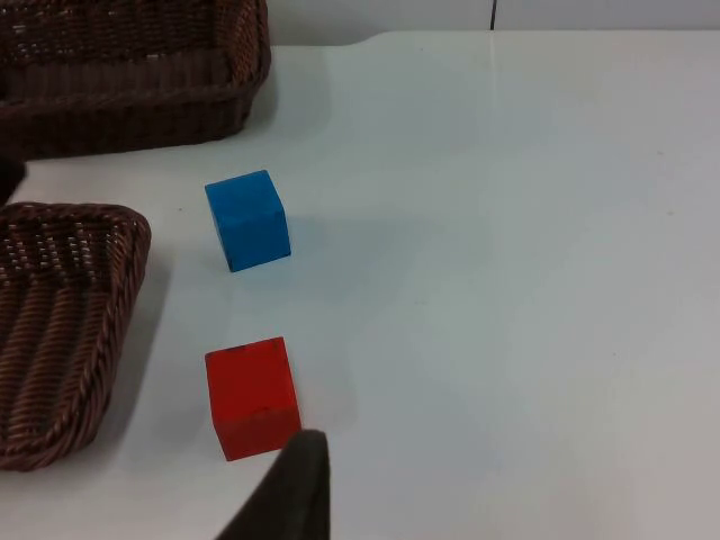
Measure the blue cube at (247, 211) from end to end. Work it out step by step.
Real size ≈ 6.5 cm
Endpoints: (237, 177), (262, 262)
Size in the image = sqrt((262 - 237)^2 + (262 - 177)^2) = 89 px
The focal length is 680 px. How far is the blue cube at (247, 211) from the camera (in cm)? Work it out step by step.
Depth = focal length * real size / size in the image = 680 * 6.5 / 89 = 49.7 cm
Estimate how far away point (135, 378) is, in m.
0.46
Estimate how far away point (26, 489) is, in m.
0.41
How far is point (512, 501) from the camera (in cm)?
39.5
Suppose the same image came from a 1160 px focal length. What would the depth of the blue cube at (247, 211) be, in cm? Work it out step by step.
Depth = focal length * real size / size in the image = 1160 * 6.5 / 89 = 84.7 cm
